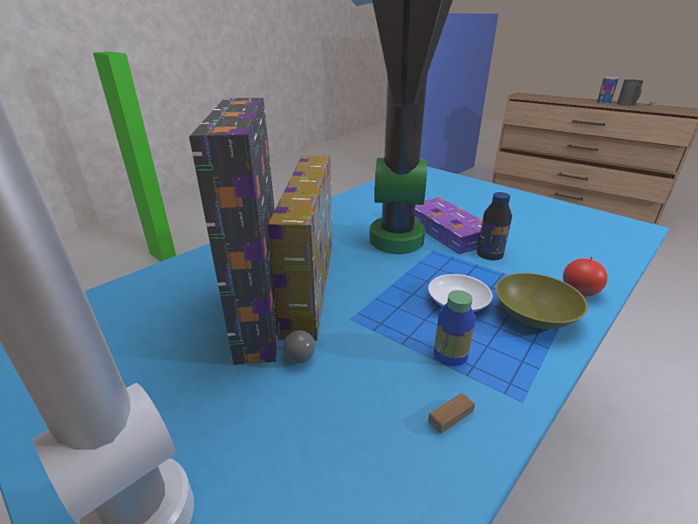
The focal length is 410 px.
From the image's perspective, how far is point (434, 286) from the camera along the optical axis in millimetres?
680

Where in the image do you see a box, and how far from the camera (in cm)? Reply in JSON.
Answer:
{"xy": [302, 245], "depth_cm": 51.0}

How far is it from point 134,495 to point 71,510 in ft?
0.171

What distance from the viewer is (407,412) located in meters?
0.482

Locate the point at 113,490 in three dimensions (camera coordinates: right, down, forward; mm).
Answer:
(-173, 167, 301)

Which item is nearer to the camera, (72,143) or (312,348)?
(312,348)

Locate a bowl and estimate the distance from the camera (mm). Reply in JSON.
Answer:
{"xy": [463, 284], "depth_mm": 693}

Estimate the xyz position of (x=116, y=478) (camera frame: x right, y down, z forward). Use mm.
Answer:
(-169, 157, 298)

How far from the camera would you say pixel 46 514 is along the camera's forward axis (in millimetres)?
383

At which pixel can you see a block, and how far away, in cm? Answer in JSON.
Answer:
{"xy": [451, 412], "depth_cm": 46.3}

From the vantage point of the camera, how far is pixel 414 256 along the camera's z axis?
0.798 meters

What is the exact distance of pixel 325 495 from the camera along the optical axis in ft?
1.308

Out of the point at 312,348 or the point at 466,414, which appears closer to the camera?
the point at 466,414

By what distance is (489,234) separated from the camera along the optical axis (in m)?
0.761

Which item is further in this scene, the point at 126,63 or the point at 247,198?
the point at 126,63

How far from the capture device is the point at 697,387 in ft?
4.540

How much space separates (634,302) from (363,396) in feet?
5.856

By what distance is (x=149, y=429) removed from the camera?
0.313m

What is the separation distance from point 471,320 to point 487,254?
30.0 centimetres
